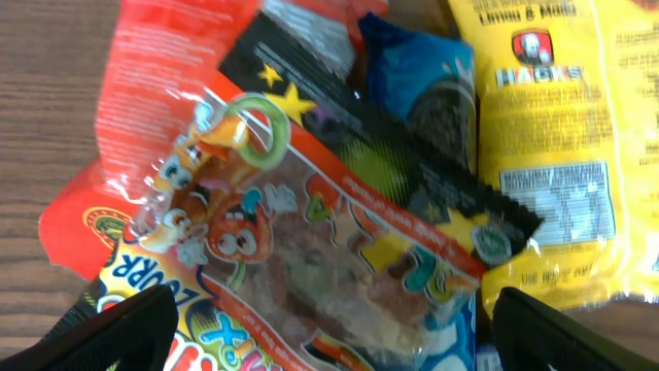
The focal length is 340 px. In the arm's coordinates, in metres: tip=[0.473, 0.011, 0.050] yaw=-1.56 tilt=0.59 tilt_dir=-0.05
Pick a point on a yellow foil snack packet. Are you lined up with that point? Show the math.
Yellow foil snack packet: at (568, 51)
Going straight down, the gripper lands at: (327, 295)
Offset right in the picture ≈ 0.101 m
Offset up in the picture ≈ 0.095 m
Picture right, in the arm's axes = (cos(yaw), sin(yaw)) = (cos(-1.56), sin(-1.56)) = (0.011, -1.000)
Picture up, in the arm's axes = (-sin(yaw), cos(yaw)) = (1.000, 0.011)
Move = offset right × picture right + offset up × picture up = 0.101 × (0.011, -1.000) + 0.095 × (1.000, 0.011) = (0.096, -0.100) m
Goal = tip + move = (0.473, 0.011) + (0.096, -0.100) = (0.569, -0.089) m
Length of the move = √(0.096² + (-0.100)²) = 0.139 m
Lined up (within 0.02 m)? 0.139 ≥ 0.02, so no
